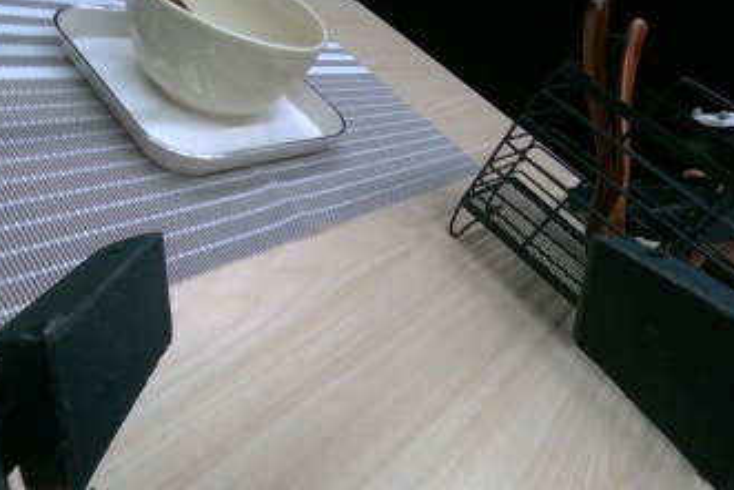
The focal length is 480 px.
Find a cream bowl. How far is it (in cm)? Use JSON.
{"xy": [225, 52], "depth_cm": 25.0}
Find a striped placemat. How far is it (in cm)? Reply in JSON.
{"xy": [12, 180], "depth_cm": 20.8}
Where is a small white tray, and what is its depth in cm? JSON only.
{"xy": [213, 143], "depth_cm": 28.4}
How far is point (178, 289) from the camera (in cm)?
20.4
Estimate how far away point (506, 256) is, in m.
0.339
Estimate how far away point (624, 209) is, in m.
0.285
